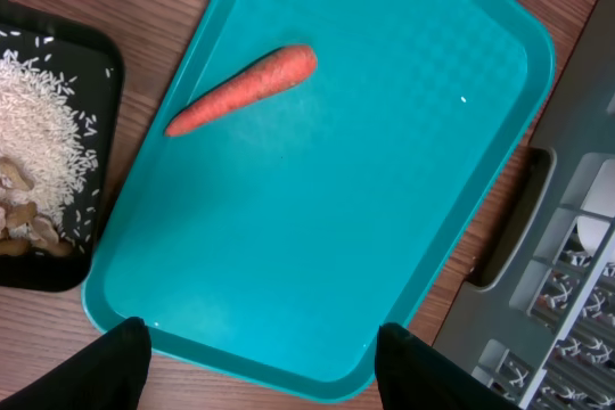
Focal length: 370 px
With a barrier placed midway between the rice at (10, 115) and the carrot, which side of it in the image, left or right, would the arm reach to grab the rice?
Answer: left
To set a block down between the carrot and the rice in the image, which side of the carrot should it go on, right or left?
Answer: left
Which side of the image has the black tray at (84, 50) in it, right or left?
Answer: left
